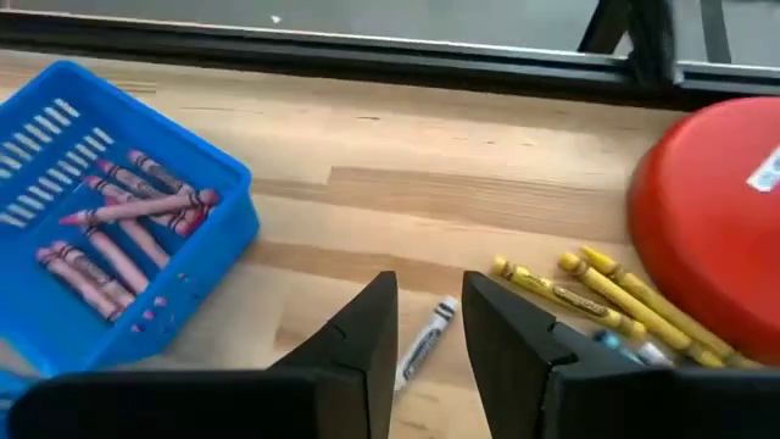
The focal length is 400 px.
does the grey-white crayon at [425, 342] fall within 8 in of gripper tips yes
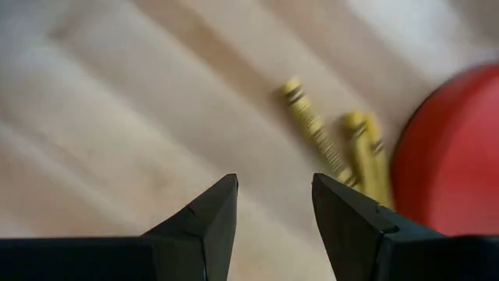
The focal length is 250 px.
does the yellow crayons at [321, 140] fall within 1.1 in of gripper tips no
